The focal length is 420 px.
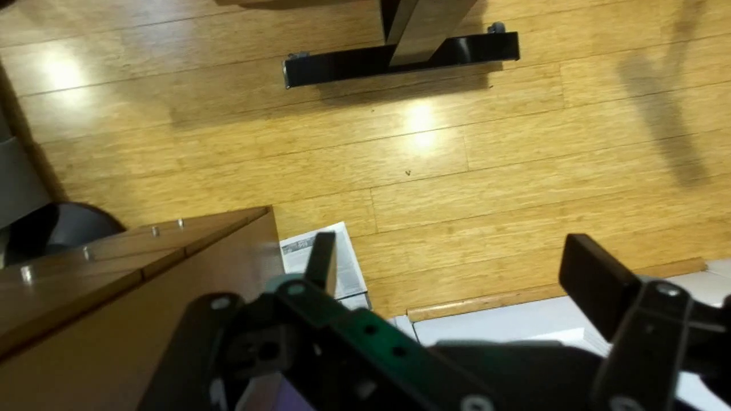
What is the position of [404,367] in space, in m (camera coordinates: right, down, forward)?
(0.007, 0.031, 0.081)

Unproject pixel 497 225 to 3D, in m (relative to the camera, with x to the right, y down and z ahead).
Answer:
(0.406, 0.057, 1.311)

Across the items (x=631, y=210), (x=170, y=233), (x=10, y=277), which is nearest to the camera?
(x=10, y=277)

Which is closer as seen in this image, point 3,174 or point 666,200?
point 3,174

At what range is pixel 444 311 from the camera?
132.9cm

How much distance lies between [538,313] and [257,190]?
929 millimetres

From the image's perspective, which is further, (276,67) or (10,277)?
(276,67)

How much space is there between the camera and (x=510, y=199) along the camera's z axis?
4.274 feet

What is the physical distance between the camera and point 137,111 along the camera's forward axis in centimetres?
124.1

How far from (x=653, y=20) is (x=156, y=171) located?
5.102 feet

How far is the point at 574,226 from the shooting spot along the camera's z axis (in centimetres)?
132.1

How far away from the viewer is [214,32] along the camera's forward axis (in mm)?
1222

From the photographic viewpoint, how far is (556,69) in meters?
1.26

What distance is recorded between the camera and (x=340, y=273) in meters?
1.31

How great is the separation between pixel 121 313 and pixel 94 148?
1035 mm

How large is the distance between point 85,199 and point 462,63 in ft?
3.86

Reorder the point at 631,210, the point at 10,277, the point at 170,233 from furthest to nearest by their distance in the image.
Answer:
the point at 631,210, the point at 170,233, the point at 10,277

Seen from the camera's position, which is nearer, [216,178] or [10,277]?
[10,277]

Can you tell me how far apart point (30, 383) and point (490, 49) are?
3.810 feet

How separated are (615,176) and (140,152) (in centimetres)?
145.4

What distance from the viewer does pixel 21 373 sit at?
0.981ft

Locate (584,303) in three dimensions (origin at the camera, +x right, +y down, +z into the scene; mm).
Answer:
(75, 34, 145)

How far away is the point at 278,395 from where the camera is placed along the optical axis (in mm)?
947
